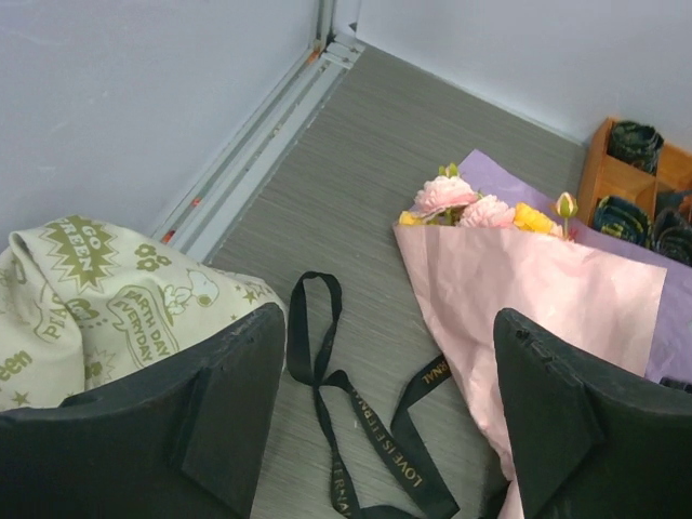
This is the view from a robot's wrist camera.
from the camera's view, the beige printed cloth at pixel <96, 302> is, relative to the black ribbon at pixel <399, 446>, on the left.
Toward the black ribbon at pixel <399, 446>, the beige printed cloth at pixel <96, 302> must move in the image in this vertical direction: down.
